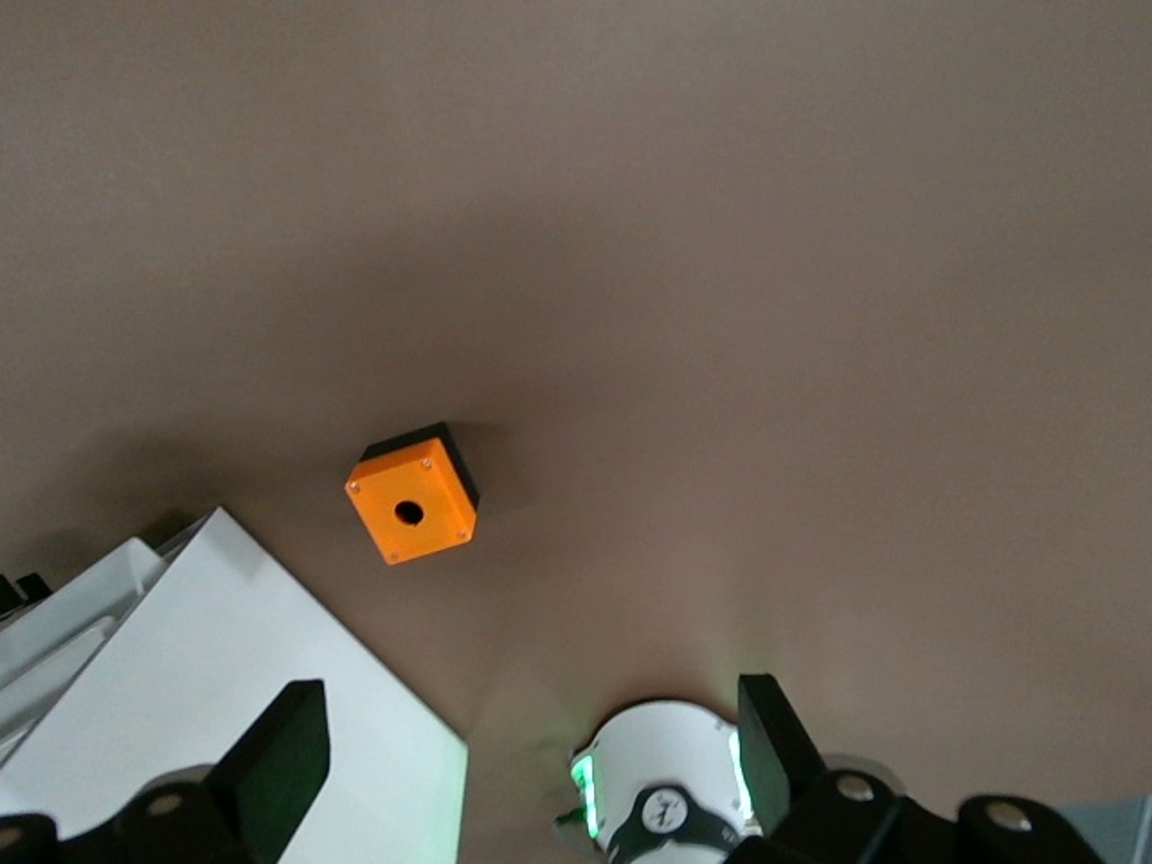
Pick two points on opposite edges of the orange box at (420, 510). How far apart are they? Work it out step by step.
Physical span: about 9.7 cm
Edges: (388, 440), (439, 549)
Span in the image = sqrt((439 - 388)^2 + (549 - 440)^2) = 120 px
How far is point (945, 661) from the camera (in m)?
0.677
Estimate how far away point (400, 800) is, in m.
0.582
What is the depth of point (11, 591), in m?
0.613
